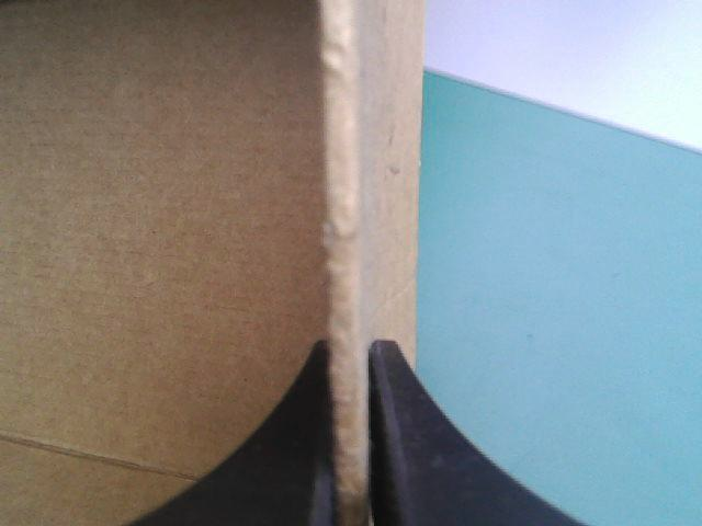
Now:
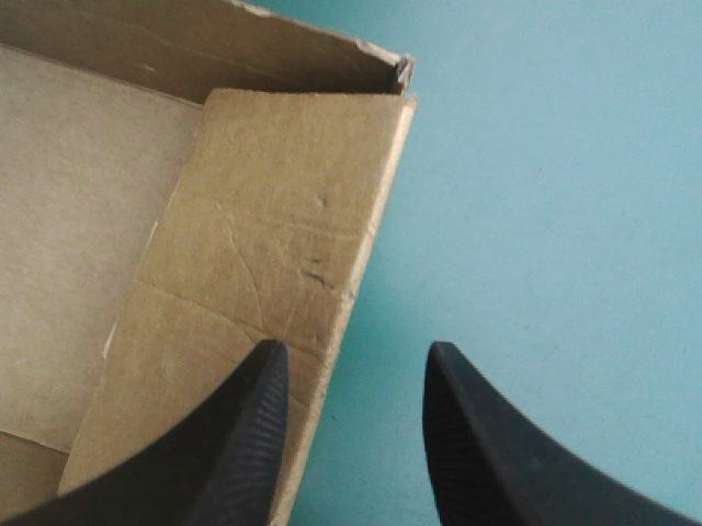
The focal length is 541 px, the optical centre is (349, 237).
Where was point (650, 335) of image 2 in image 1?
[498, 358]
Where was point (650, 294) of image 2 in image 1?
[496, 334]
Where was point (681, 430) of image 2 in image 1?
[523, 416]
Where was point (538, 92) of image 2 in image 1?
[423, 228]
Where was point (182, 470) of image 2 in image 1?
on the gripper
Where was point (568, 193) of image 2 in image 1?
[443, 280]
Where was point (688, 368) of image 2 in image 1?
[523, 377]
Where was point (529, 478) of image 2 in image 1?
on the gripper
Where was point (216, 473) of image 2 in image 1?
on the gripper
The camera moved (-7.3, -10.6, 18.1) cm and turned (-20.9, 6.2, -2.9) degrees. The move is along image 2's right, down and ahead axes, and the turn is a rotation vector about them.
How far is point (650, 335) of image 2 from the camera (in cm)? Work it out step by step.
Same point in image 1: (498, 358)
Lens distortion: small
With the camera's turn undone = (498, 358) rotated by (20.9, -6.2, 2.9) degrees = (433, 163)
Disparity in x = 433 - 650 = -217 px
Pixels from centre = 433 - 349 = 84 px
Depth = (focal length * move right - pixels from centre * move ahead) / disparity = (541 * (-7.3) - 84 * 18.1) / (-217) = (-3949.3 - 1520.4) / (-217) = -5469.7 / (-217) = 25.2 cm
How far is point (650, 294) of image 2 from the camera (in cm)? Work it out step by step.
Same point in image 1: (496, 334)
Lens distortion: small
With the camera's turn undone = (496, 334) rotated by (20.9, -6.2, 2.9) degrees = (434, 140)
Disparity in x = 434 - 650 = -216 px
Pixels from centre = 434 - 349 = 85 px
Depth = (focal length * move right - pixels from centre * move ahead) / disparity = (541 * (-7.3) - 85 * 18.1) / (-216) = (-3949.3 - 1538.5) / (-216) = -5487.8 / (-216) = 25.4 cm
